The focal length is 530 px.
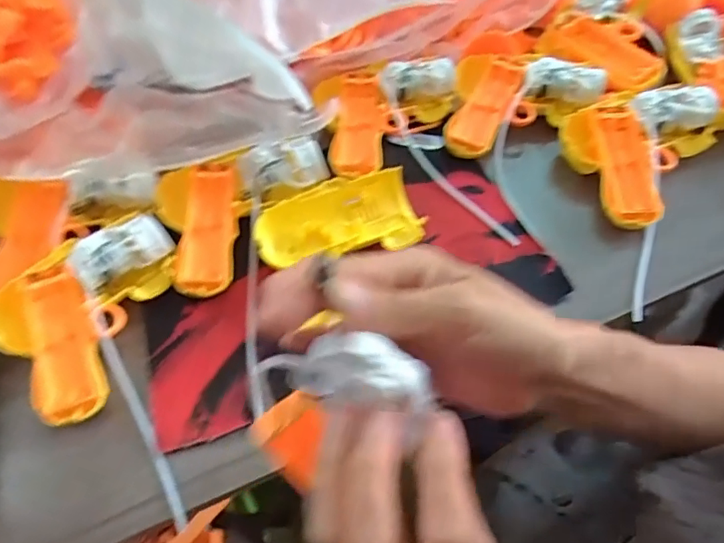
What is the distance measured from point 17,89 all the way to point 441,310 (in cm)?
41.6

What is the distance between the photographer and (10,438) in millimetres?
372

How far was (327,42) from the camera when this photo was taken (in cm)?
49.2

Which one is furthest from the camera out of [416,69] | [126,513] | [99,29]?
[416,69]

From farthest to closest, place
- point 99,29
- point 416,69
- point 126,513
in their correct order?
point 416,69
point 99,29
point 126,513

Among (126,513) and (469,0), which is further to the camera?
(469,0)

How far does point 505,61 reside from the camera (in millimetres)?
513

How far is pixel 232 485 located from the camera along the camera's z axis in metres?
0.345

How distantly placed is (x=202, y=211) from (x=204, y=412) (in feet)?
0.529

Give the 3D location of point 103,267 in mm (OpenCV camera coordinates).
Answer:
(-194, -3, 401)

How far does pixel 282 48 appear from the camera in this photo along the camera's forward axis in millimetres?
476

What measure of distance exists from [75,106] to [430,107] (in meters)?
0.305

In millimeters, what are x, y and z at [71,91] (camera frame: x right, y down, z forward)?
(-225, -140, 415)

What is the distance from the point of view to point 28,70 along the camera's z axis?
43.7cm

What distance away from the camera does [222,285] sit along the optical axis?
0.412 m

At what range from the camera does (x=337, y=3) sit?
516mm

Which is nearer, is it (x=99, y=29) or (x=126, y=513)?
(x=126, y=513)

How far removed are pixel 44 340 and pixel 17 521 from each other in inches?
4.69

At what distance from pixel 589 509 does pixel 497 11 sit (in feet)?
1.492

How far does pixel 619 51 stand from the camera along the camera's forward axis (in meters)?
0.507

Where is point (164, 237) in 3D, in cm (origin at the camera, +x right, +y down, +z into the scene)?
(-15.3, -2.7, 41.4)

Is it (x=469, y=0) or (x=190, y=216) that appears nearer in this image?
(x=190, y=216)

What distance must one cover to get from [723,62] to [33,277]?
2.058ft
